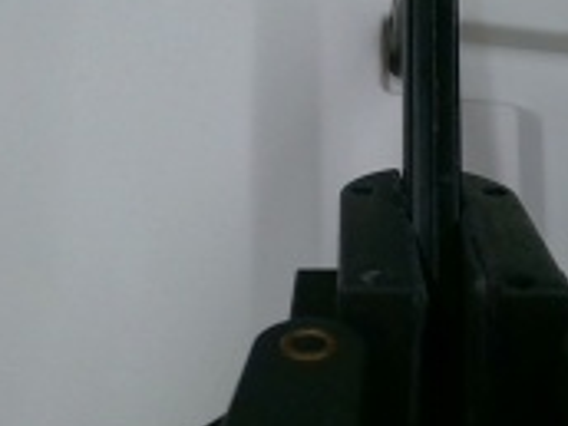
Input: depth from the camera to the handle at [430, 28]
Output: 97 mm
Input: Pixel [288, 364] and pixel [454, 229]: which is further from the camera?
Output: pixel [454, 229]
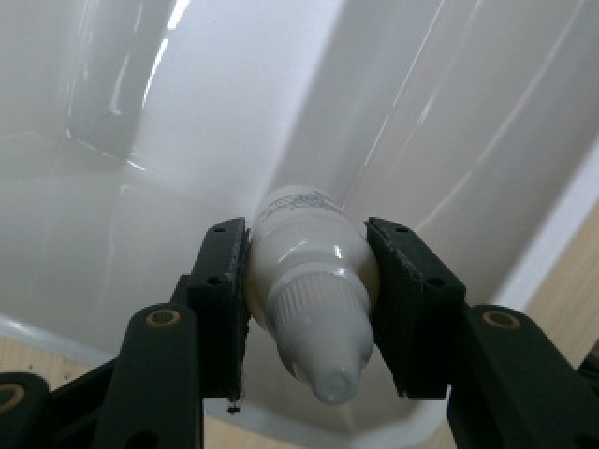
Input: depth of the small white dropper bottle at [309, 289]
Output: 78 mm
